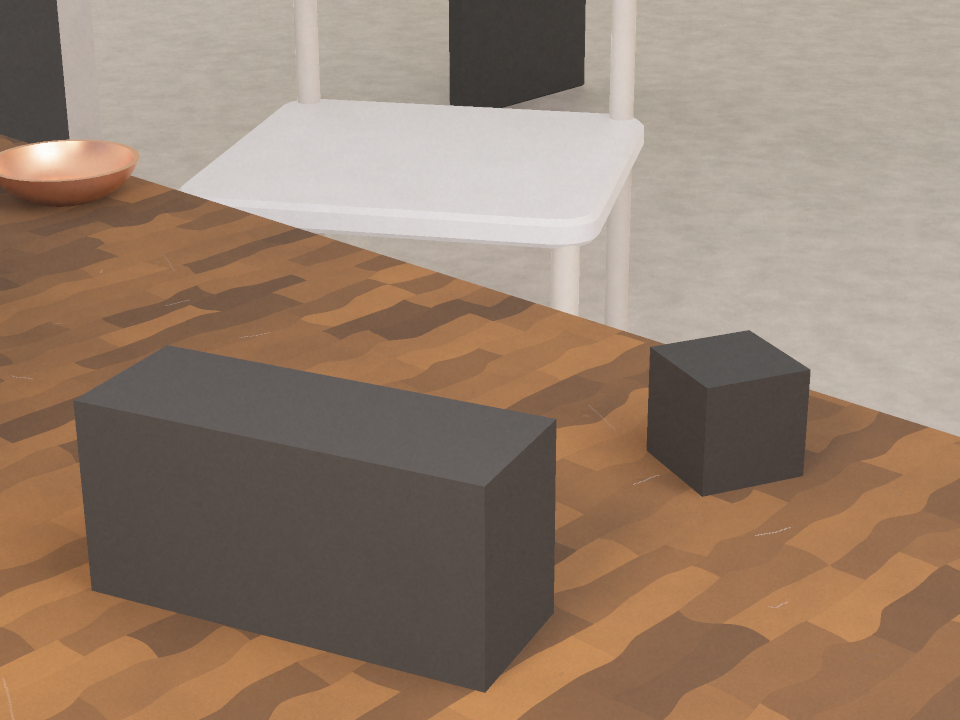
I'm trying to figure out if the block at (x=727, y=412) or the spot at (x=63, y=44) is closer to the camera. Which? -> block at (x=727, y=412)
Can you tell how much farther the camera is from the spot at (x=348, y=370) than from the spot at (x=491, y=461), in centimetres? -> 22.5
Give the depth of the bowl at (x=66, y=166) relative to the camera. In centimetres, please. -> 95.5
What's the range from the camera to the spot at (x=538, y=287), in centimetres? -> 291.8
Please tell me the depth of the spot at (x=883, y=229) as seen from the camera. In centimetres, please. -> 318.6
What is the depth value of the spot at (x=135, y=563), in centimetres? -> 54.4
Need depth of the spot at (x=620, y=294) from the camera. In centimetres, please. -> 218.2
